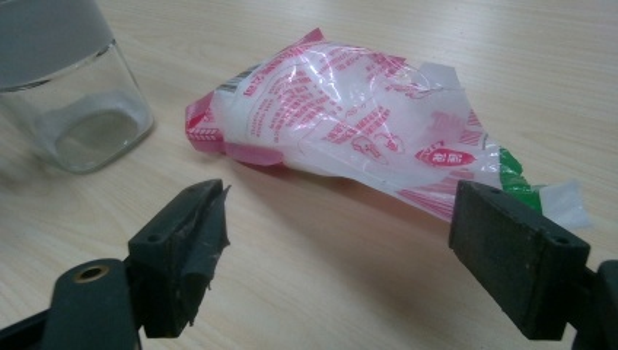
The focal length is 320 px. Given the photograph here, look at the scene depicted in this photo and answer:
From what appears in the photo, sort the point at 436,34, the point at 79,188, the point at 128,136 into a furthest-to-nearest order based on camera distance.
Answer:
1. the point at 436,34
2. the point at 128,136
3. the point at 79,188

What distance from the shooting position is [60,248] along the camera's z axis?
0.177 m

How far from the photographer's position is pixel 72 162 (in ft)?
0.702

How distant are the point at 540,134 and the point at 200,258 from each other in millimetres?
240

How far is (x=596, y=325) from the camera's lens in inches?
2.33

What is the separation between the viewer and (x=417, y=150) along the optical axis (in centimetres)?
14.7

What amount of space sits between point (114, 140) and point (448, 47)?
0.301 meters

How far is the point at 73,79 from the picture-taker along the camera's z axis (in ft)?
0.634

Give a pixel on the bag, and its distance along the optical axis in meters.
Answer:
[365, 110], 0.166 meters

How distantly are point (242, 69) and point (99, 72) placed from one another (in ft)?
0.403

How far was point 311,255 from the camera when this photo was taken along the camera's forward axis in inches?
6.55

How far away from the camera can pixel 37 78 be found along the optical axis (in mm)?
177

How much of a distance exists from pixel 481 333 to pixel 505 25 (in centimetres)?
32.4

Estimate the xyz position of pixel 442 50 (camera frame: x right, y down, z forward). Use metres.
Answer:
(0.128, -0.119, 0.302)

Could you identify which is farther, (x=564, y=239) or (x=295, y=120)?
(x=295, y=120)

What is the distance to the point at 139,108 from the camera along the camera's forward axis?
0.231m

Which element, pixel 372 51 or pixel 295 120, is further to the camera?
pixel 372 51

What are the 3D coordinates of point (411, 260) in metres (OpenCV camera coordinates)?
(0.053, 0.044, 0.161)
